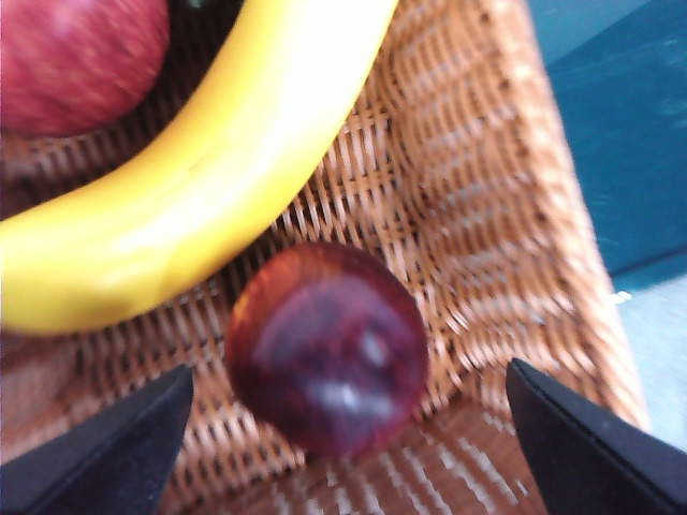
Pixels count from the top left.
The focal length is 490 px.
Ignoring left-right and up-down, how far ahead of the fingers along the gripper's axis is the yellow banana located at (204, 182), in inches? 1 in.
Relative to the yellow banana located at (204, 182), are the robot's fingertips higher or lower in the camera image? Lower.
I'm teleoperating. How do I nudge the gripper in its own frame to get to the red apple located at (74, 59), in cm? Left by 7 cm, up by 7 cm, forward by 2 cm.
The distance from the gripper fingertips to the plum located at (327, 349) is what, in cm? 1 cm.
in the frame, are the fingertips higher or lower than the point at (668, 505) Higher.
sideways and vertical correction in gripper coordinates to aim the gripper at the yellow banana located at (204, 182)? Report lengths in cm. Left by 4 cm, up by 4 cm.
